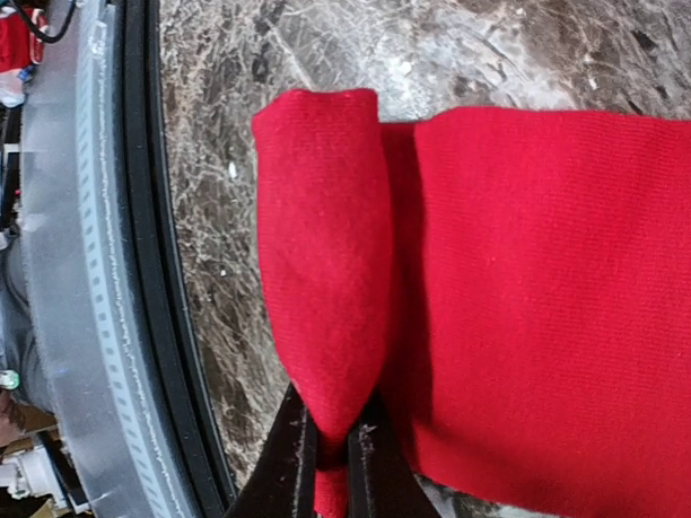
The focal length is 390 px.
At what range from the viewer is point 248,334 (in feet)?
0.392

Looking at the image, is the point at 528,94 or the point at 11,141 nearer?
the point at 528,94

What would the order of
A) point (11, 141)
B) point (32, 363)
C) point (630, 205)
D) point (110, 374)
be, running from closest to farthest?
1. point (630, 205)
2. point (110, 374)
3. point (11, 141)
4. point (32, 363)

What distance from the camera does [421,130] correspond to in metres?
0.072

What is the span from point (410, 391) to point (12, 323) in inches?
34.12

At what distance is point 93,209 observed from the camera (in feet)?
0.643

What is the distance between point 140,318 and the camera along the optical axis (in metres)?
0.174

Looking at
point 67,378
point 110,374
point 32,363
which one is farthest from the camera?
point 32,363

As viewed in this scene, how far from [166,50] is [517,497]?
19.7 centimetres

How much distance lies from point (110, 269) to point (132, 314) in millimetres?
31

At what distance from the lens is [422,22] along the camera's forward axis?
0.074 metres

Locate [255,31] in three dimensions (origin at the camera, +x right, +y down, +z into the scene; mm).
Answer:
(-28, -72, 105)

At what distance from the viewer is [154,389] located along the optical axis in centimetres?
17.5

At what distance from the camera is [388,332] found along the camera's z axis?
0.081 m

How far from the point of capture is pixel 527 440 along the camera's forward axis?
0.204ft

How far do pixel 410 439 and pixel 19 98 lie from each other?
67.3 cm

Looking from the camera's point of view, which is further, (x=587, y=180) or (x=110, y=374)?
(x=110, y=374)

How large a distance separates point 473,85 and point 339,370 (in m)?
0.061

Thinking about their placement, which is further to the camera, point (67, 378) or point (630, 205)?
point (67, 378)

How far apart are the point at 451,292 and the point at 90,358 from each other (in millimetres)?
271

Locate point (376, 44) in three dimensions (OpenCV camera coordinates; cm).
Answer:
(0.8, -5.0, 8.2)

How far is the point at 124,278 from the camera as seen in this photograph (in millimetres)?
176

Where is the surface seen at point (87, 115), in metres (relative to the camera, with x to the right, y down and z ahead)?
(-0.165, -0.093, 0.199)
